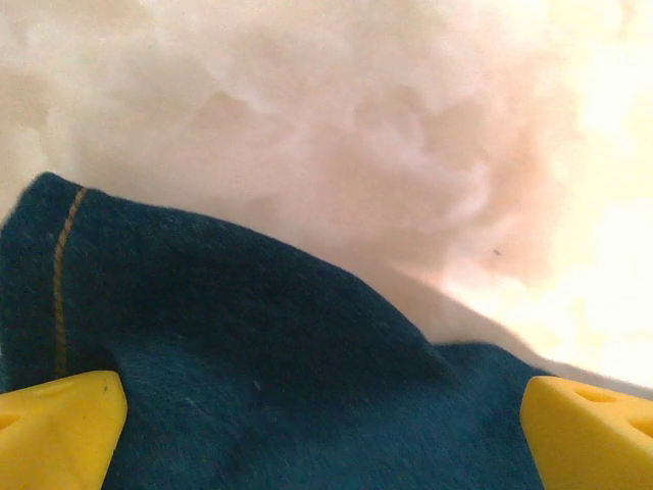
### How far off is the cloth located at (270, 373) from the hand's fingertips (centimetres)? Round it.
About 2cm from the cloth located at (270, 373).

